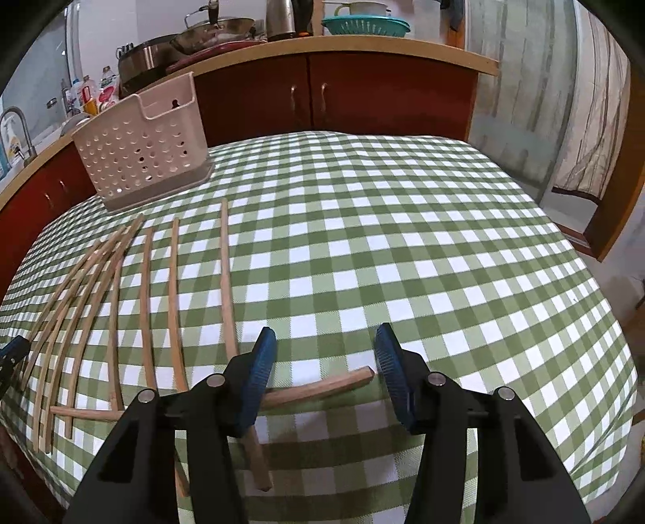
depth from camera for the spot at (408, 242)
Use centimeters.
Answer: That's 17.9cm.
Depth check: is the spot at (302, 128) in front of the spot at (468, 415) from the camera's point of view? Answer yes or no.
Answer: no
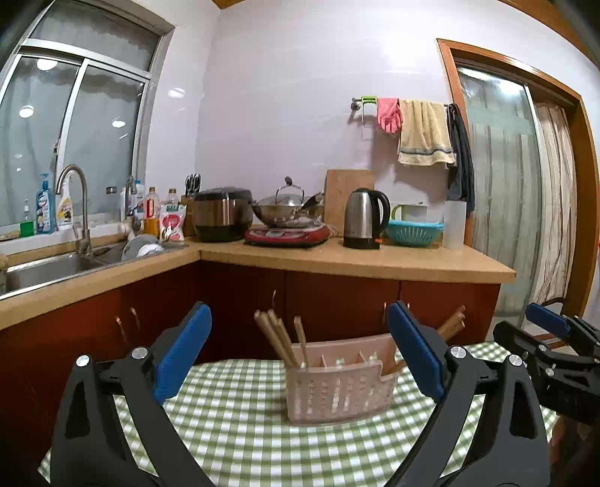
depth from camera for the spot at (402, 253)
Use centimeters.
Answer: That's 80.0cm.
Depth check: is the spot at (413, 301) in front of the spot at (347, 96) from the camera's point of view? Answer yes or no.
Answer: yes
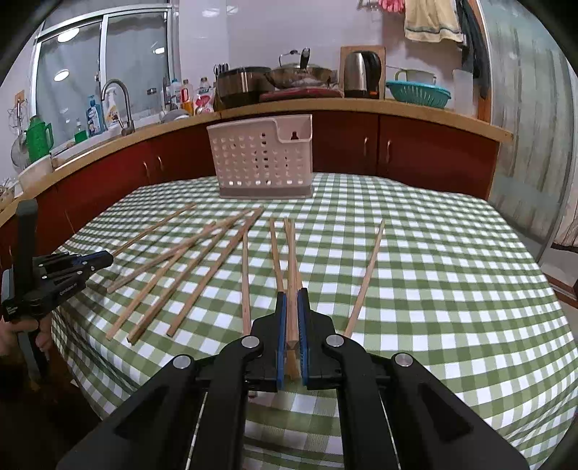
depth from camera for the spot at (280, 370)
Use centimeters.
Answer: That's 6.8cm.
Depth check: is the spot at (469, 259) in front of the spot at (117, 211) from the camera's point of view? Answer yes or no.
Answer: yes
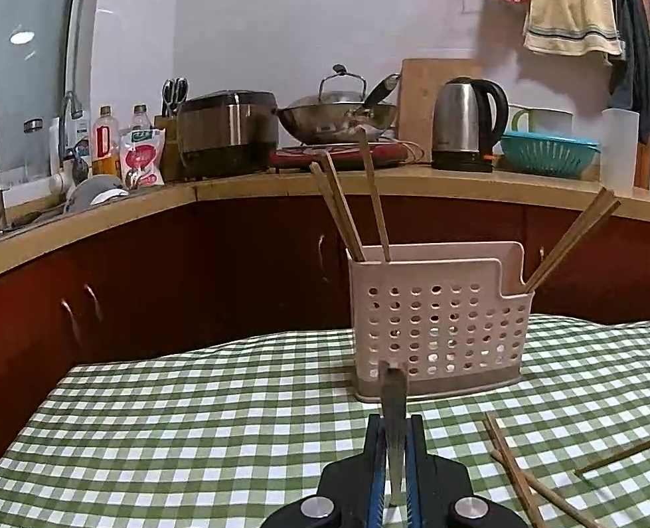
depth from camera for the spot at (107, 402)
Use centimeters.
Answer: That's 41.6cm.
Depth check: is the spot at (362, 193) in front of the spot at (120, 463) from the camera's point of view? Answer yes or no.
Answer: no
